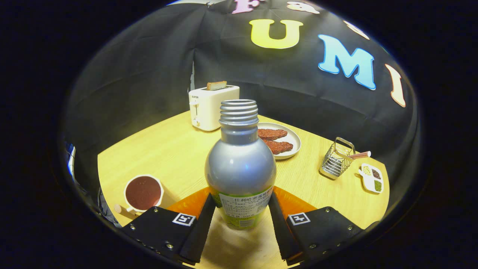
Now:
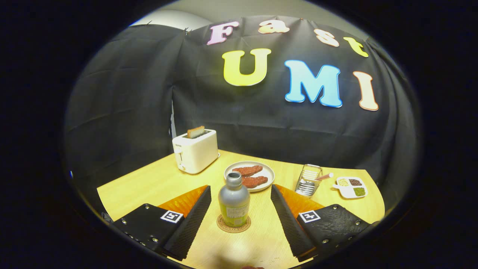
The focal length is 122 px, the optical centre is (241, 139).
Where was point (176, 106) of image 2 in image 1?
[197, 66]
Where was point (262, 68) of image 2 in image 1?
[294, 35]
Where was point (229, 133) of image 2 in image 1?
[253, 93]
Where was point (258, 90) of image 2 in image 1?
[289, 55]
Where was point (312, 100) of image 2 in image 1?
[347, 75]
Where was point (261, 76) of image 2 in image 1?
[293, 42]
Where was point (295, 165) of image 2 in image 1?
[322, 139]
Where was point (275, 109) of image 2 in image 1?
[306, 75]
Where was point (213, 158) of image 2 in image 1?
hidden
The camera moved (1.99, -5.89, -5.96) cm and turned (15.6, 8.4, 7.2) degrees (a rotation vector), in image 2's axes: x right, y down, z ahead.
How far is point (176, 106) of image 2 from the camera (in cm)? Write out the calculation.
In image 1: (197, 66)
Lens distortion: too large to triangulate
Depth by eye ≈ 93.4 cm
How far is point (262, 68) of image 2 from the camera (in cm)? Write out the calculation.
In image 1: (294, 35)
Lens distortion: too large to triangulate
Depth by eye ≈ 58.6 cm
